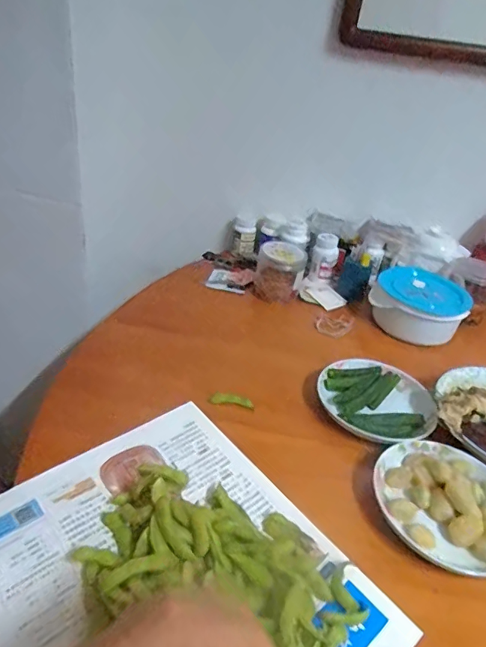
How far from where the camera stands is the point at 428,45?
86.6 cm

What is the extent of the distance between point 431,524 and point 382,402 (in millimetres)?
178

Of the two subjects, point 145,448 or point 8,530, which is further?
point 145,448

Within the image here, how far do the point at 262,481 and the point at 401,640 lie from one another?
183 mm

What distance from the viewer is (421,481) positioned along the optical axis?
493mm

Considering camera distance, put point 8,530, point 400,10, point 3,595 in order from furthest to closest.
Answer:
1. point 400,10
2. point 8,530
3. point 3,595

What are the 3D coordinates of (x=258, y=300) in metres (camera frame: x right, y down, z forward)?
(0.027, -0.042, 0.833)

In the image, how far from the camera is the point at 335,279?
90.9 cm

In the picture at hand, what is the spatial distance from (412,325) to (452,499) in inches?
14.80

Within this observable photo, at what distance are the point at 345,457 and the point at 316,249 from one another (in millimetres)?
484

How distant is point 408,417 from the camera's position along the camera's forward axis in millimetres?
589

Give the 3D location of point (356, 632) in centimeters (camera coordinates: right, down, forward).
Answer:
(9.5, 25.8, 38.2)

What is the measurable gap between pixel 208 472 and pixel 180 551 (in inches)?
4.55

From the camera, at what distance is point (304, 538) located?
43.9 cm

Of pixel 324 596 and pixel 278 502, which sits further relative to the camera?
pixel 278 502

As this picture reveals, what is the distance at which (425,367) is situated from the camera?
75.7 cm

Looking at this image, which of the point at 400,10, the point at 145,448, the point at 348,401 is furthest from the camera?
the point at 400,10

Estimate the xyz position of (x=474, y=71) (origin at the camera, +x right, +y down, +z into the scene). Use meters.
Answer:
(0.458, -0.501, 0.905)

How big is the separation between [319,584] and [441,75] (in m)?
0.95

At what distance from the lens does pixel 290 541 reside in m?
0.43

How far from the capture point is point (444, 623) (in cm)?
40.4

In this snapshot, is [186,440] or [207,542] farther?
[186,440]

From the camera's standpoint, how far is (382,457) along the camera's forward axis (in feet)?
1.69
